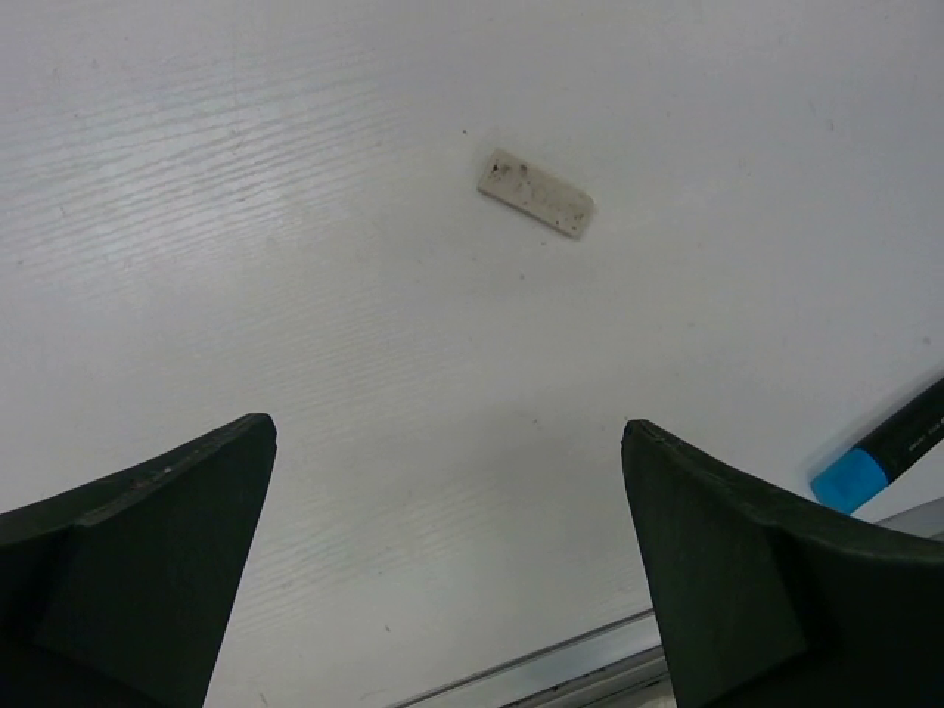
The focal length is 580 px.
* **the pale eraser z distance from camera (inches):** 11
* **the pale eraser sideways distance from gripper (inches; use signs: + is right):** +1
